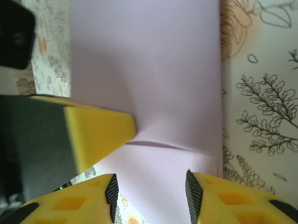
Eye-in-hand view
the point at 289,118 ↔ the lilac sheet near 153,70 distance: 0.076 m
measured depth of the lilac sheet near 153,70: 0.116 m
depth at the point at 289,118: 0.069 m
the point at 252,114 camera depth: 0.080 m
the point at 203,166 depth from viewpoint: 0.106 m
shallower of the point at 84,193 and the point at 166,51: The point at 84,193
